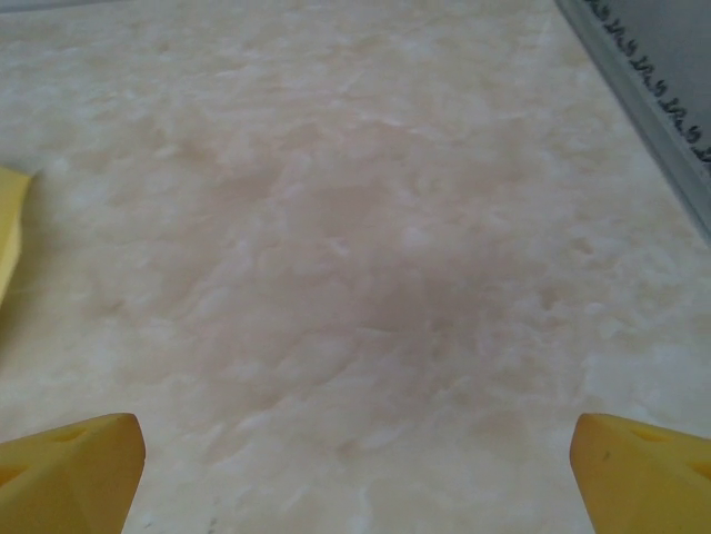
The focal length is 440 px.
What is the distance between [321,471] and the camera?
0.225 meters

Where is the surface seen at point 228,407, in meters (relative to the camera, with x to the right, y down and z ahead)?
(-0.071, 0.075, 0.242)

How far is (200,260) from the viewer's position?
0.287 meters

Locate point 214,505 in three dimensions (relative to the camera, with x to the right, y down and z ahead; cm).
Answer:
(-7.1, 11.8, 21.9)

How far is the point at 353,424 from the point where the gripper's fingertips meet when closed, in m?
0.150

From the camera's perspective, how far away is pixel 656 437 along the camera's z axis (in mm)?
78

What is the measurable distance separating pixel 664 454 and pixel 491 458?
0.554 ft

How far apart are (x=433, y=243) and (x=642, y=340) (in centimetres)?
13.5

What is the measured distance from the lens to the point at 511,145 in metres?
0.328

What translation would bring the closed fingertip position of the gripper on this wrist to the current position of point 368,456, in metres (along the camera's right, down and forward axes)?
(0.006, 0.061, 0.134)

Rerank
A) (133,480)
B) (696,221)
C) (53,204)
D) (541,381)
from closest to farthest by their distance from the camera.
(133,480) < (541,381) < (696,221) < (53,204)

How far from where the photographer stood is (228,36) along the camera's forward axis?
40.0cm

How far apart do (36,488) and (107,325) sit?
228 mm

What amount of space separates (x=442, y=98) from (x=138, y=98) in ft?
0.832

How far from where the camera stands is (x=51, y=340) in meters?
0.263

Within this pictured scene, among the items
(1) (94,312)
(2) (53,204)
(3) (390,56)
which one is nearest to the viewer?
(1) (94,312)

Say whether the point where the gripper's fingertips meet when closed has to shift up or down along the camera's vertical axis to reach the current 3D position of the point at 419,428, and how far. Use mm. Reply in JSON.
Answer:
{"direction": "down", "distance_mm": 49}

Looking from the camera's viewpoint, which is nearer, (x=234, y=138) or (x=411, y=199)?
(x=411, y=199)

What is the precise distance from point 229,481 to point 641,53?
18.73 inches

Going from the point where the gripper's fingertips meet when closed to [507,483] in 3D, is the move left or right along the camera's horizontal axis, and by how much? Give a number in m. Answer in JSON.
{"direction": "right", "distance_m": 0.076}

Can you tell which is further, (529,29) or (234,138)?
(529,29)

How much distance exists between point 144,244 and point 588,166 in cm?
31.9

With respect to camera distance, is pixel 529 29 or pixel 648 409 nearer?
pixel 648 409

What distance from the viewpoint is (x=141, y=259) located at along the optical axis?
0.289 m

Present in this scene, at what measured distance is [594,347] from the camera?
252 mm

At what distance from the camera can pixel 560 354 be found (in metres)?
0.251

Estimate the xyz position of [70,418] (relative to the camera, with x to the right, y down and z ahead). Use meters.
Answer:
(-0.159, 0.082, 0.241)
